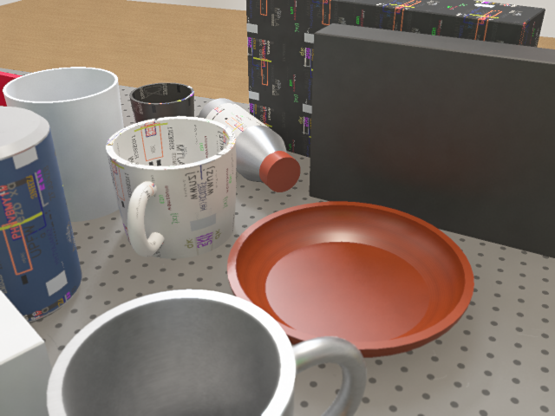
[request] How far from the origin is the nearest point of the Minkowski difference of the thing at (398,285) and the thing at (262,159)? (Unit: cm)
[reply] 4.6
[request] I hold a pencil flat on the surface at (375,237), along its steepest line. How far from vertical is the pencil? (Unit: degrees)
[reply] 60
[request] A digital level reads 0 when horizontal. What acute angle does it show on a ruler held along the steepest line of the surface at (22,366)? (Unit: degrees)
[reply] 90
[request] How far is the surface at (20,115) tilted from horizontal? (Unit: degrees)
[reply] 0
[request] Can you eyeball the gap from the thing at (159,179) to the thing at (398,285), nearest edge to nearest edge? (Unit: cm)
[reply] 2.2
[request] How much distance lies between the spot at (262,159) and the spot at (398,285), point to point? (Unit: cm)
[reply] 15.2
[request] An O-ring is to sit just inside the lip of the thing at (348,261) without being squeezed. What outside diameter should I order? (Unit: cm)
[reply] 13.6
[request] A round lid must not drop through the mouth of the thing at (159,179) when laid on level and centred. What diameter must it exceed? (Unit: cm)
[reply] 7.8
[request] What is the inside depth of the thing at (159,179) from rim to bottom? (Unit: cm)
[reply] 6.1
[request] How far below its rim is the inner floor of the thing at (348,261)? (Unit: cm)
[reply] 1.9
